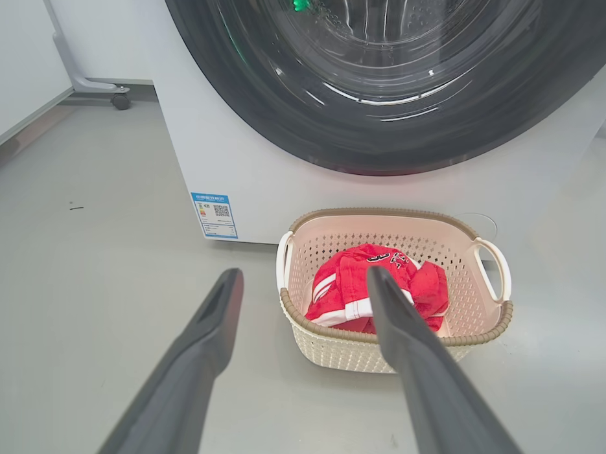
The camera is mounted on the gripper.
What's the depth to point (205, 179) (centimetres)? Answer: 52.1 centimetres
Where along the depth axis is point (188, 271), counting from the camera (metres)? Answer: 0.574 metres
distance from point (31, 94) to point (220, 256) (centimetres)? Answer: 80.0 centimetres
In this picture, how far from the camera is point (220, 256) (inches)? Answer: 23.7 inches
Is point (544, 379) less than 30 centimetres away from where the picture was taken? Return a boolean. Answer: false
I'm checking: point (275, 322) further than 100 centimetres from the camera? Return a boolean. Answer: false
